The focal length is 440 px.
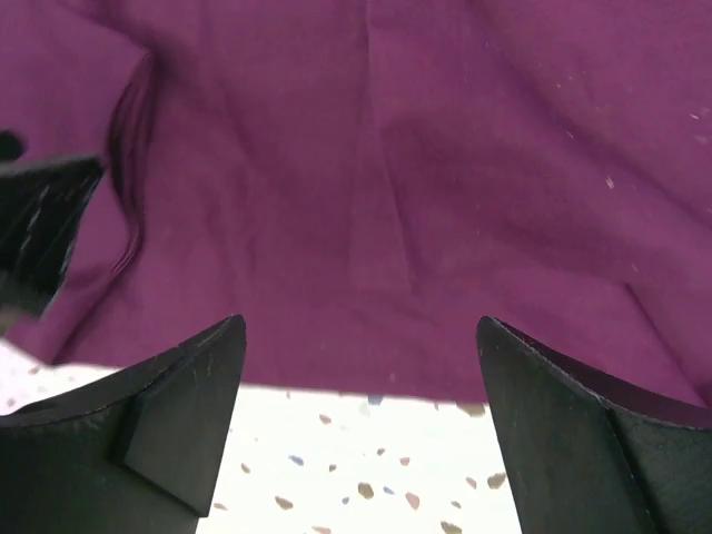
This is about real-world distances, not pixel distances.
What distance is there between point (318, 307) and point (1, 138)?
0.20m

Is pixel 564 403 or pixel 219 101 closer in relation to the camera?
pixel 564 403

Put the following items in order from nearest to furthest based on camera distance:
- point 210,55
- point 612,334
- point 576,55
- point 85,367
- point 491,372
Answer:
point 491,372, point 576,55, point 210,55, point 612,334, point 85,367

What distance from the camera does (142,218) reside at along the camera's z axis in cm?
30.7

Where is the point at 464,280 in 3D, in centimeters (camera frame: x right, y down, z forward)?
(6.5, 0.5, 28.5)

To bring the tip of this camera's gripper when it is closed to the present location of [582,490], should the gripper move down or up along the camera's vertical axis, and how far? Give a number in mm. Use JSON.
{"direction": "down", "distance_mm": 21}

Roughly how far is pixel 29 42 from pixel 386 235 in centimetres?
27.2

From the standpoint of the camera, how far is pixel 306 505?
39.9cm

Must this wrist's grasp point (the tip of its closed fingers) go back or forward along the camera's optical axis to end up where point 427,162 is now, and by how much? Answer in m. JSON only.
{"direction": "forward", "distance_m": 0.108}

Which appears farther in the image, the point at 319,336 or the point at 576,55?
the point at 319,336

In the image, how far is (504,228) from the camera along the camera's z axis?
0.27 meters

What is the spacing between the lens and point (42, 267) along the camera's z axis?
0.20 metres

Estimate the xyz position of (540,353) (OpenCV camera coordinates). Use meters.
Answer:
(0.042, 0.019, 0.106)

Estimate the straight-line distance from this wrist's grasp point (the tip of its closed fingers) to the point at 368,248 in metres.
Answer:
0.14

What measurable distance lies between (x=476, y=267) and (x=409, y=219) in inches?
2.07

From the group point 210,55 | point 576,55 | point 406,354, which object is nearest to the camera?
point 576,55

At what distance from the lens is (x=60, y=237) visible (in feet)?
0.67

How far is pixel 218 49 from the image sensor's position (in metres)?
0.25

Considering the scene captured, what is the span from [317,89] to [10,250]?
167mm

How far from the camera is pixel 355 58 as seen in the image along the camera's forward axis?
0.779ft

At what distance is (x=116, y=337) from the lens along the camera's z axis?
0.38 m

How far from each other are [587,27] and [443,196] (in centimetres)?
11.3

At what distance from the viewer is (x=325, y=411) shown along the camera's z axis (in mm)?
354

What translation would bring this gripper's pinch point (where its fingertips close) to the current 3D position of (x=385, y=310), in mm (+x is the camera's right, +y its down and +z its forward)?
(16, 8, 157)

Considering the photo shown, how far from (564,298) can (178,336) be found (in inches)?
11.61

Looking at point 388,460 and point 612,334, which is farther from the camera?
point 388,460

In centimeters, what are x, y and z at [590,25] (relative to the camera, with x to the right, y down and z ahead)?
(11.4, -12.6, 21.9)
